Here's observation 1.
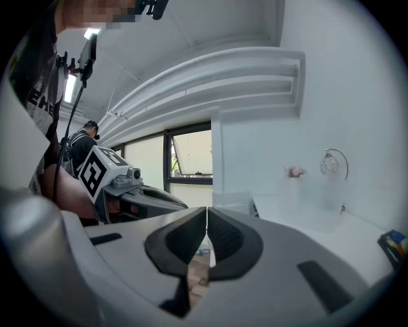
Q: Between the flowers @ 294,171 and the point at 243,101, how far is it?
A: 96.2 cm.
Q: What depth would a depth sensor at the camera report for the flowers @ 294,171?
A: 46.7 cm.
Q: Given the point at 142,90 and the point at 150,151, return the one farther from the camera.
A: The point at 150,151.
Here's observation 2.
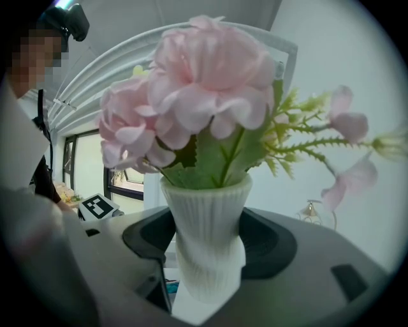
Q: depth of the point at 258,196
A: 68.3 cm.
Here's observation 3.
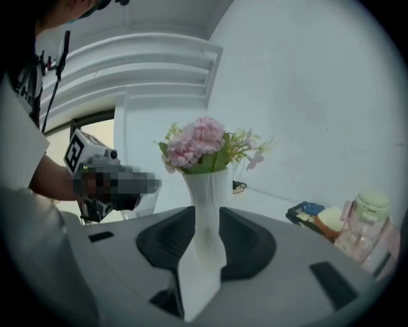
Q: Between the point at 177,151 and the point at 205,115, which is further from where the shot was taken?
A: The point at 205,115.
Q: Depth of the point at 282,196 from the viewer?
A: 39.7 cm.
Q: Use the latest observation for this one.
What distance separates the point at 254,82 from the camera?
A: 43.5 cm.
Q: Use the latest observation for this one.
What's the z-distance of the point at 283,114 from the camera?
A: 34.3 cm.
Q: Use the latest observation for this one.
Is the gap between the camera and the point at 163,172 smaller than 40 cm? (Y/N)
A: N.
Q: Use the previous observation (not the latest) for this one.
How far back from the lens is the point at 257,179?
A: 69.6 cm.
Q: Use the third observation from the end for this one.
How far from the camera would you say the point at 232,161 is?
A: 102.1 cm.
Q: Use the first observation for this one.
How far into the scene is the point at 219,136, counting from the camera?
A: 104.5 cm.
